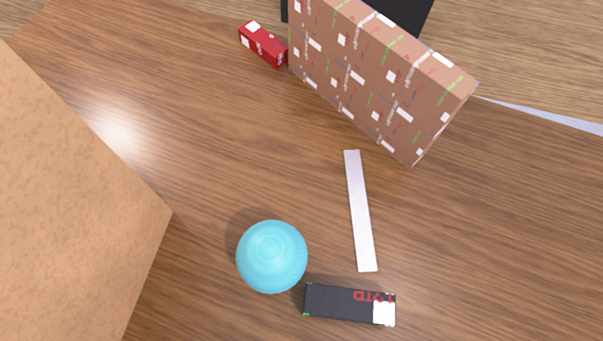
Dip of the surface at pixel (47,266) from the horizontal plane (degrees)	90°
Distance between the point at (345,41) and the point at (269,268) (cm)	19 cm
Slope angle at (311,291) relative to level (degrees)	0°
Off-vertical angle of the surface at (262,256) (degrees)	73°
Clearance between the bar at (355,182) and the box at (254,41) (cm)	13 cm
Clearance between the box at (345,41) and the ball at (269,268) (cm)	13 cm
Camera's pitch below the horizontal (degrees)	65°
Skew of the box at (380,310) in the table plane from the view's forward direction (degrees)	87°
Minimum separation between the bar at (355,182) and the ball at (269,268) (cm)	5 cm
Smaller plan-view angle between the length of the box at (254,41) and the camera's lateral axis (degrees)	44°
